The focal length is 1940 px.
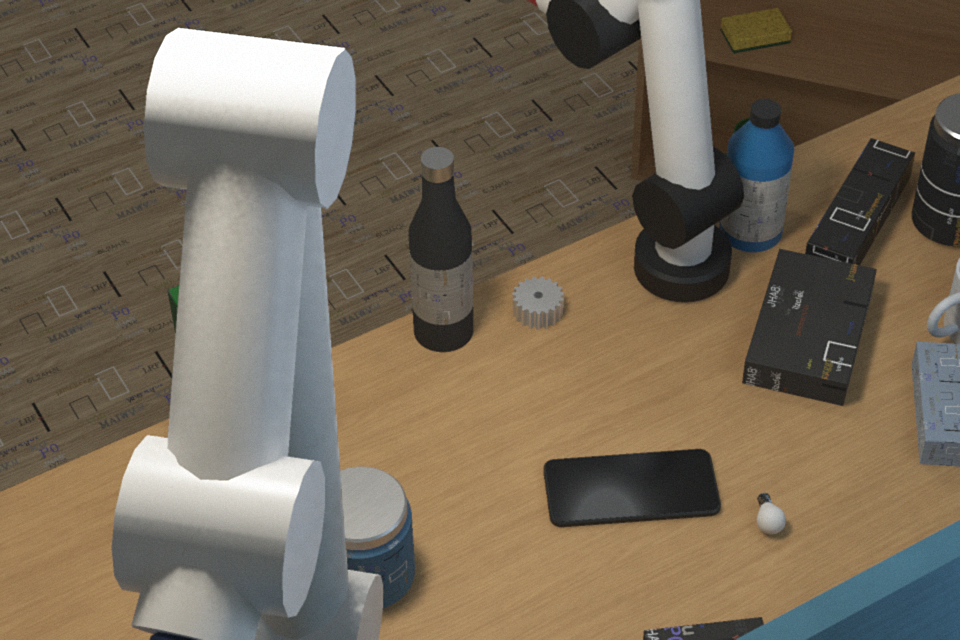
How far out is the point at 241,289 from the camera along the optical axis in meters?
1.124

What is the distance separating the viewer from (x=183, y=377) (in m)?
1.134

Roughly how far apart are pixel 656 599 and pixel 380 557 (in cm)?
25.3

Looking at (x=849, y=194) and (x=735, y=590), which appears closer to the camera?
(x=735, y=590)

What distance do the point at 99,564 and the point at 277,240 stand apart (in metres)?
0.705

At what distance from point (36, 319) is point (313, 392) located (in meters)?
2.016

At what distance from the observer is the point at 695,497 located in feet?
5.836

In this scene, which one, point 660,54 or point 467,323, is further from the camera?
point 467,323

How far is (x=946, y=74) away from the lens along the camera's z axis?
123.03 inches

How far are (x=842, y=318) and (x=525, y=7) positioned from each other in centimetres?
197.2

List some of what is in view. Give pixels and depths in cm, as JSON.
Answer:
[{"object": "bulb", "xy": [769, 515], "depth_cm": 174.3}, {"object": "bottle", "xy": [760, 179], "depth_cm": 193.1}]

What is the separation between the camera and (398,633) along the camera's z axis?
169.1 cm

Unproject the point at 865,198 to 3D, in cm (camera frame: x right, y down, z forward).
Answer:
(39.8, -12.5, 200.4)

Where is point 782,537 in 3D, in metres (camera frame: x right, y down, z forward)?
(0.274, 0.197, 1.757)

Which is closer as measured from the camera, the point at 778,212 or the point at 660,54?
the point at 660,54

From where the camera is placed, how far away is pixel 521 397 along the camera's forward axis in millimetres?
1875

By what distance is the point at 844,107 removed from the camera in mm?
3358

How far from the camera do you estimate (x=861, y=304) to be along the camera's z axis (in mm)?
1907
